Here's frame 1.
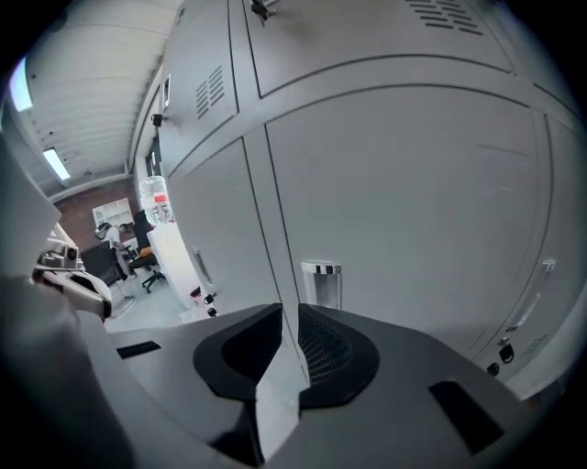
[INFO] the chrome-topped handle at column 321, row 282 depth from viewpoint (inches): 5.5
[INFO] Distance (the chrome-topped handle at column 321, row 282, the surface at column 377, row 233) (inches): 2.9
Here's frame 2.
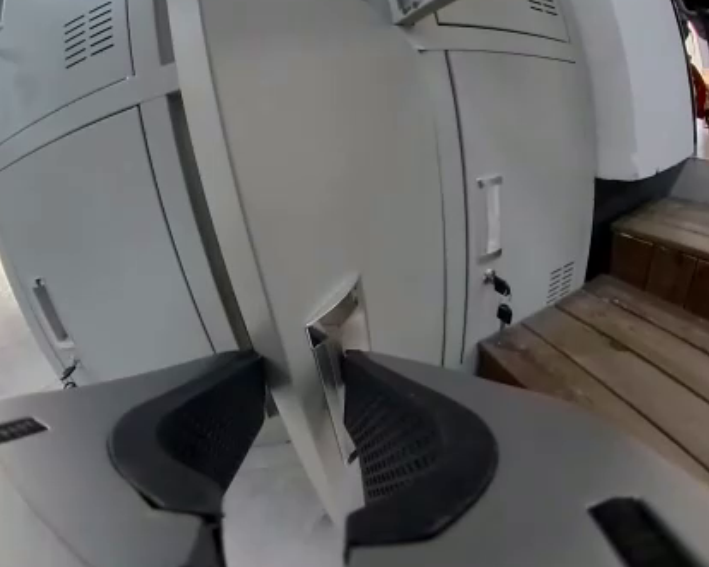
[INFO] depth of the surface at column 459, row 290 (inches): 13.5
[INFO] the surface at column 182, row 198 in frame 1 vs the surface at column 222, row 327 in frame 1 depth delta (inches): 6.3
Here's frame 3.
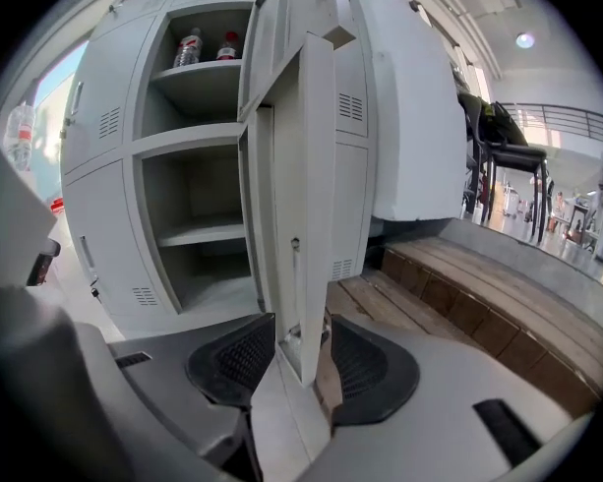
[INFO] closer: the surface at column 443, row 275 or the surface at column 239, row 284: surface at column 443, row 275
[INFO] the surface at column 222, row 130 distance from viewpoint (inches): 9.5
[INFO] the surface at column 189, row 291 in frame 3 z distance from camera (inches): 16.9
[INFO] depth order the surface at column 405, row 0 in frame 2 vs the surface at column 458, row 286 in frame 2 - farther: surface at column 458, row 286 in frame 2
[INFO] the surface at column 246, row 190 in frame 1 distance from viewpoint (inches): 5.6
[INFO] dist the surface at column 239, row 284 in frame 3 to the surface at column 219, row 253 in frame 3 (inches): 10.1
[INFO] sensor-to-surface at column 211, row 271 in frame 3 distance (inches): 21.4
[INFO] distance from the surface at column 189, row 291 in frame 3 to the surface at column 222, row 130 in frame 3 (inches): 19.4
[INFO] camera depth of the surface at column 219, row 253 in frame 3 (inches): 25.8
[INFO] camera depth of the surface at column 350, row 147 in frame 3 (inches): 12.9
